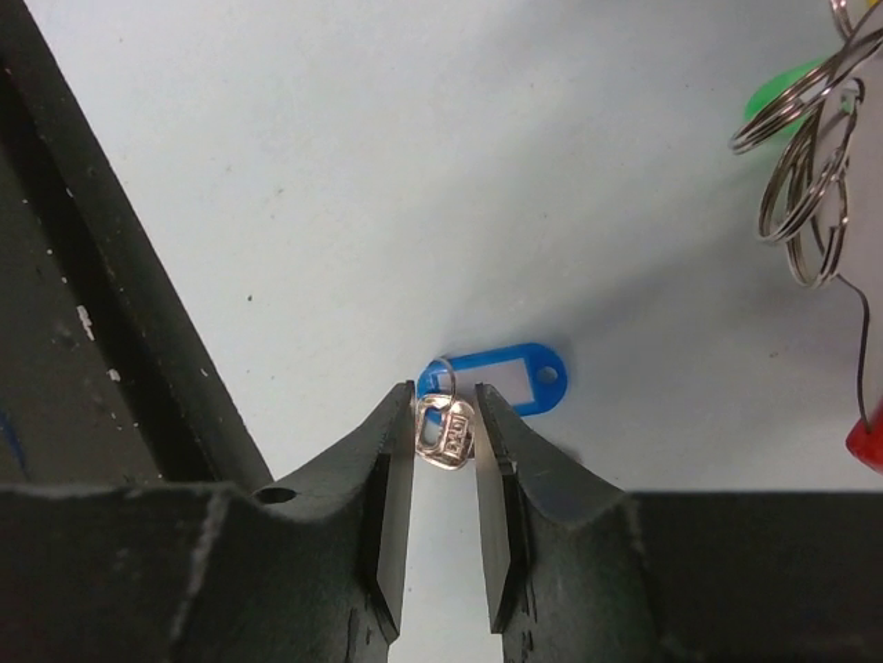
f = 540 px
Gripper aimed at the blue-tagged key at <446, 430>, within 5.1 cm? True or false? Answer: True
